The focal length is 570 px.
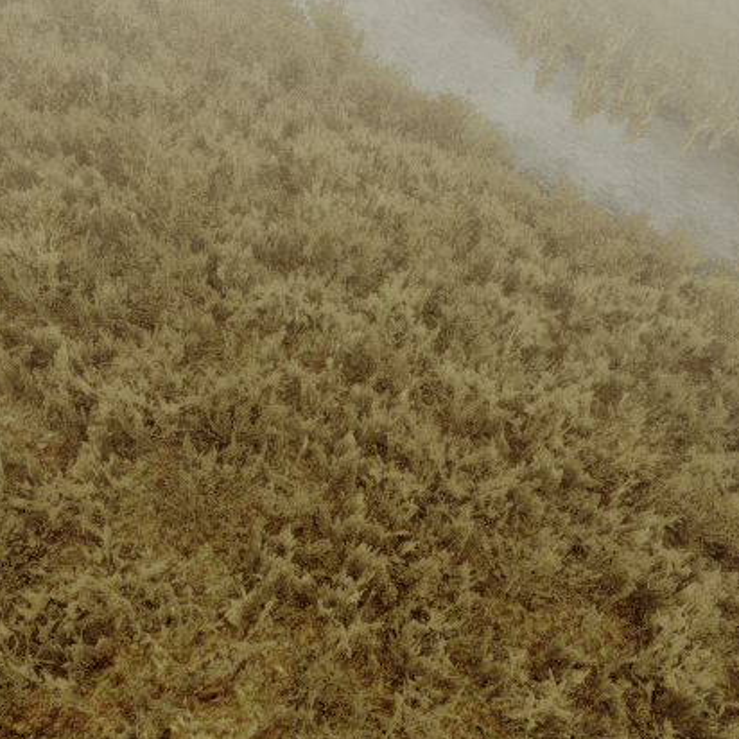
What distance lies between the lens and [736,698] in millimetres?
3614

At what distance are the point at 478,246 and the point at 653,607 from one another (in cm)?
376

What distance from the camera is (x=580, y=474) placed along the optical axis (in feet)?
14.3

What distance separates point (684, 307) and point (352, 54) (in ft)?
16.3

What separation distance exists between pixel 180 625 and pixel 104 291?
93.2 inches

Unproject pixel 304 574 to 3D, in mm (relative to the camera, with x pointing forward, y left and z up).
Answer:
(3422, 378, -1239)

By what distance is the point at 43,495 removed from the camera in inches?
118

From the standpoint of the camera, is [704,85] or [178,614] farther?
[704,85]

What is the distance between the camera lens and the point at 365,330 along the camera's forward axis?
15.2ft

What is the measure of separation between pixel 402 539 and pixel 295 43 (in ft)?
20.5

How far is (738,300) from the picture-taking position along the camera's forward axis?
618cm

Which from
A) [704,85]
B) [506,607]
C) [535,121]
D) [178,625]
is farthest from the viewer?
[704,85]

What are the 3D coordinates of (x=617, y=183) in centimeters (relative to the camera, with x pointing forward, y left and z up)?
(857, -380, 280)

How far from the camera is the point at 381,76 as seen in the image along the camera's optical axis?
280 inches

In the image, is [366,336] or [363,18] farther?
[363,18]

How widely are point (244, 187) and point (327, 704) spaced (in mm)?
4532

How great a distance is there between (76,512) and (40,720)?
39.9 inches

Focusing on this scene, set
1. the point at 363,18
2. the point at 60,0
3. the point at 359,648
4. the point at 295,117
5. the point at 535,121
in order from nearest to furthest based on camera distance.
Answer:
the point at 359,648 < the point at 295,117 < the point at 60,0 < the point at 535,121 < the point at 363,18

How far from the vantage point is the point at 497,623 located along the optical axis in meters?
3.66

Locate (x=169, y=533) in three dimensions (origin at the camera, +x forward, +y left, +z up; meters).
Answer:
(3.61, 1.21, -1.02)

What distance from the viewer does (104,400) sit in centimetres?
359

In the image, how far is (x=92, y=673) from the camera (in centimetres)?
305

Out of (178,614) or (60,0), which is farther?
(60,0)
